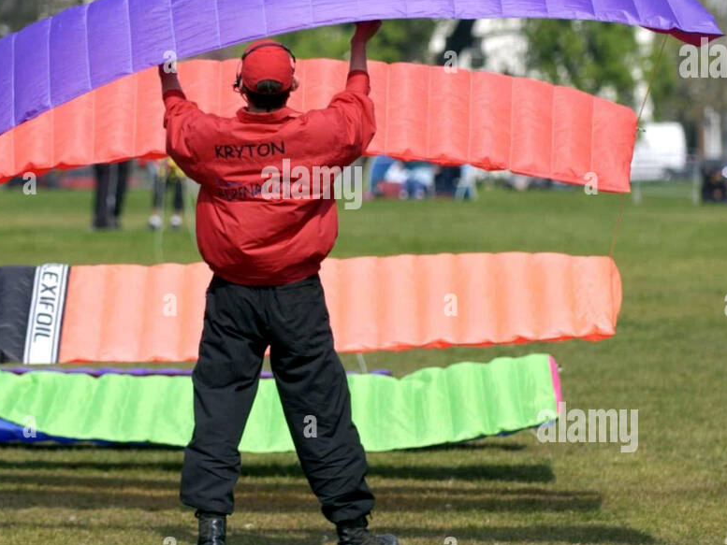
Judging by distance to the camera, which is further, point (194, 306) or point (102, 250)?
point (102, 250)

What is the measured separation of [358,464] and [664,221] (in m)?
33.1

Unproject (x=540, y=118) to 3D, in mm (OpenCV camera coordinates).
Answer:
(1051, -918, 10204)

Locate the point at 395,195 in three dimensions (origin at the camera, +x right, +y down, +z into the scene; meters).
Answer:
(1.16, -2.81, 62.79)

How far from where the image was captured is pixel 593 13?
7.78 m

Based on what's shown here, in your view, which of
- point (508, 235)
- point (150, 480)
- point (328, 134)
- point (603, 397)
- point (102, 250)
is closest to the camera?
point (328, 134)

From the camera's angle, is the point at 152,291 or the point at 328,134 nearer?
the point at 328,134

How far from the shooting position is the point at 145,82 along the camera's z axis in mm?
9987

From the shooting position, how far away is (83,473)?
34.6 feet

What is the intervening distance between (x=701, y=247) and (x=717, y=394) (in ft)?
56.8

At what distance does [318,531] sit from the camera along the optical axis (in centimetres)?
879

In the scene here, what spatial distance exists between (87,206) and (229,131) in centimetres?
4201

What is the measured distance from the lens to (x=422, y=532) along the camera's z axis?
28.5ft

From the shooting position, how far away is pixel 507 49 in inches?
3002

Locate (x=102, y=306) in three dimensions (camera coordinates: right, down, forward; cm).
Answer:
(-162, 21, 1060)

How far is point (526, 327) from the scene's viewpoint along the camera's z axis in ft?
34.3

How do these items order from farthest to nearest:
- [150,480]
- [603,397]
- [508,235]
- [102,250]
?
[508,235] > [102,250] > [603,397] > [150,480]

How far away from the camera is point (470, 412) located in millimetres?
10095

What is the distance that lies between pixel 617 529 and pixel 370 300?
8.44ft

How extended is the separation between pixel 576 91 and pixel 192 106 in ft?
10.3

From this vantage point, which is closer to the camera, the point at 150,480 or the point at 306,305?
the point at 306,305

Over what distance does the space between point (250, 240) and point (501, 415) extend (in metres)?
2.88

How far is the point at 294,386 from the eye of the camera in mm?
7740
